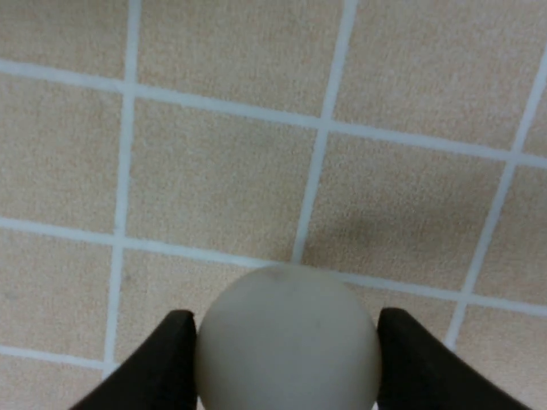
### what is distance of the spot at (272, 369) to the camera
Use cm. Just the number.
9.7

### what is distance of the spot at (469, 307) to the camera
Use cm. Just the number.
14.5

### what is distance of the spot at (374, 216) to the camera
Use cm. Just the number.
13.6

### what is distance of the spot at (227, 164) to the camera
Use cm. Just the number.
13.1

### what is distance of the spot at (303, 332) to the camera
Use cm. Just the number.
10.0

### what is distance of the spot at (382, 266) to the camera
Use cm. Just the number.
14.1

